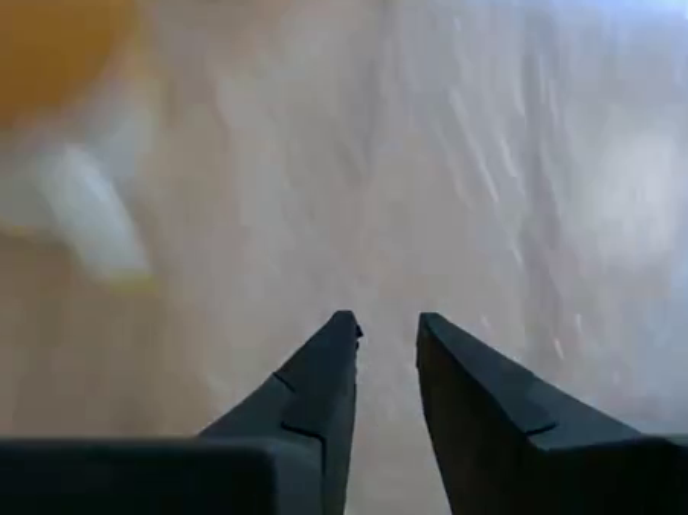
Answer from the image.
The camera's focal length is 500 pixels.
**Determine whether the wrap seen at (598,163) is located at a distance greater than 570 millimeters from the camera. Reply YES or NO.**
NO

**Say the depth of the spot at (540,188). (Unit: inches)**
It's roughly 9.2 inches from the lens.

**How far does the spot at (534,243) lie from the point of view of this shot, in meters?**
I'd say 0.226 meters.

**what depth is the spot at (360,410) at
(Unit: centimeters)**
The spot at (360,410) sits about 18.6 centimeters away.

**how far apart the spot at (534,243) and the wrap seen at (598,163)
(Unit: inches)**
The distance is about 2.5 inches.

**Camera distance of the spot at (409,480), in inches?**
It's roughly 7.3 inches from the lens.

